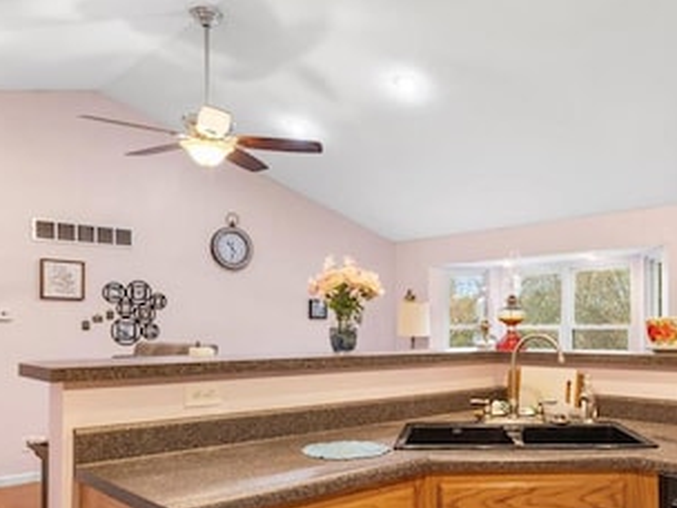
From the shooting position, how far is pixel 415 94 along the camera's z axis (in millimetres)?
4688

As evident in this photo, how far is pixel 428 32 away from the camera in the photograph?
3.97m

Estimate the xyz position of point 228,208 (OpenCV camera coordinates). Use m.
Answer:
(-1.02, -0.44, 6.86)

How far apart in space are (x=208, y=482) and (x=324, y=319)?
5.73 metres

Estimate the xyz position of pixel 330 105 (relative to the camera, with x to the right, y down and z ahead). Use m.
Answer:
(-0.01, -1.15, 5.24)

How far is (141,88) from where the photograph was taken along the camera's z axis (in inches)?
233

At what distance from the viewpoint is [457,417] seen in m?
2.49

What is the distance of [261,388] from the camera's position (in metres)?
2.20

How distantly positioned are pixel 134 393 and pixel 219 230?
16.0ft

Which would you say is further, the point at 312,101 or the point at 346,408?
the point at 312,101

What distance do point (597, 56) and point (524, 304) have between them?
3.70 m

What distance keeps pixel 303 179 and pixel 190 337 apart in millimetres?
1918

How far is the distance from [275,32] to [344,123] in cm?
116

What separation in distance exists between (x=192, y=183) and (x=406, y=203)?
2.04 meters

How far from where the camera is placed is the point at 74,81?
229 inches

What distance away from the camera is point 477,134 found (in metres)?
4.96

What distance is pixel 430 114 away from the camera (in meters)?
4.89

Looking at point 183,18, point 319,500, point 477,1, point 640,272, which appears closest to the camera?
point 319,500

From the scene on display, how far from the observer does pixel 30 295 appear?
5.81 meters

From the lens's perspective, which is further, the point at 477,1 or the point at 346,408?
the point at 477,1

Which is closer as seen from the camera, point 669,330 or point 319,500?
point 319,500

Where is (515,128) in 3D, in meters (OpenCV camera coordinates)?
(1.33, -0.94, 4.70)

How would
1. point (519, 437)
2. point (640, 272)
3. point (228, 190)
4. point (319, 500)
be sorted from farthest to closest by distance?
point (228, 190) → point (640, 272) → point (519, 437) → point (319, 500)
